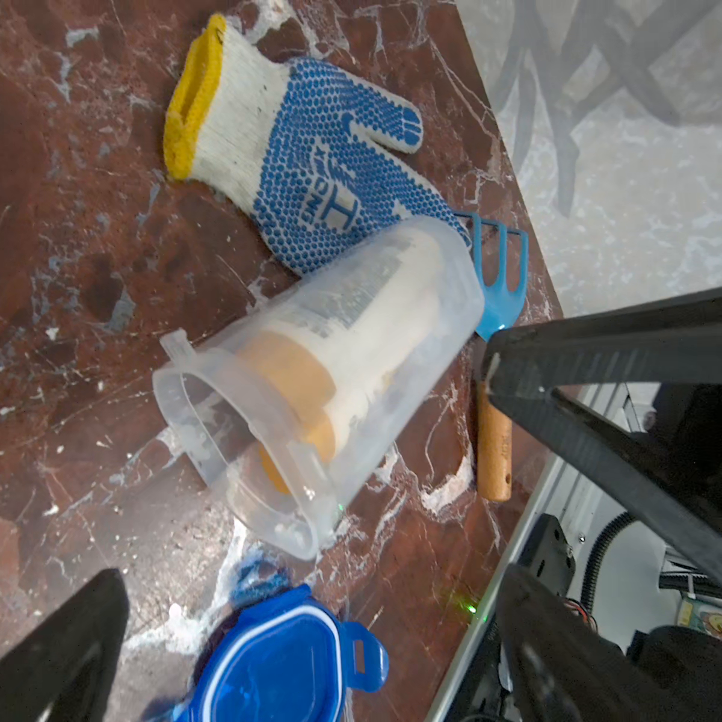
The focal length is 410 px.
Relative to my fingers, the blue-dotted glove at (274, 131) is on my left.
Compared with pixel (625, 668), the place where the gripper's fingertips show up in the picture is higher.
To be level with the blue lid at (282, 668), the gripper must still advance 5.3 centimetres.
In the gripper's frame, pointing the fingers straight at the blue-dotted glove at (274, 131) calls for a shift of 1.7 centimetres to the left and 9.2 centimetres up.
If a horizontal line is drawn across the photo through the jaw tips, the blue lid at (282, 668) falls below it.
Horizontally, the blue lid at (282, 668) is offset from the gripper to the left.
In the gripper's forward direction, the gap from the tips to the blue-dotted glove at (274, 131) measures 16.6 centimetres.
